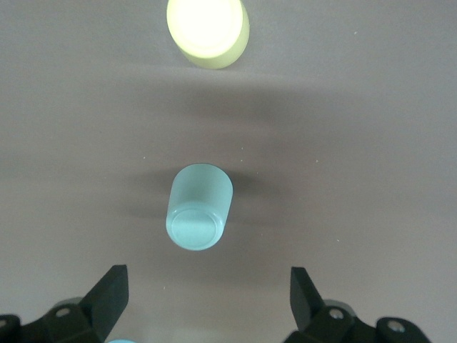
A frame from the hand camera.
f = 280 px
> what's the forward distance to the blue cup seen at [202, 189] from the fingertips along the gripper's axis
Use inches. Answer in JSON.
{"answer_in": 5.0}
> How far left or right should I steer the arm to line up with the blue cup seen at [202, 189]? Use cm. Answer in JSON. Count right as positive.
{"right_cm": -1.7}
